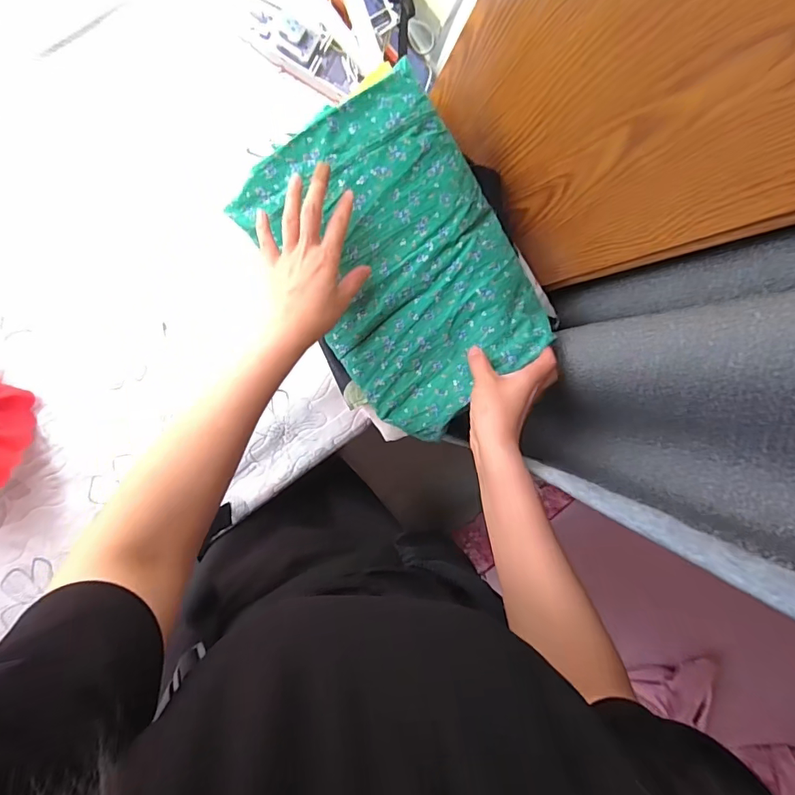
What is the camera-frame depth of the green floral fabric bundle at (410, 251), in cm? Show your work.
Edge pixels: (295, 134), (469, 402)
Actual span parallel to the image plane ≈ 34.8 cm
Apparent span = √((469 − 295)² + (402 − 134)²) = 320 px
Focal length ≈ 460 px
Distance from the camera = focal length × actual span / apparent span = 460 × 34.8 / 320 = 50.0 cm
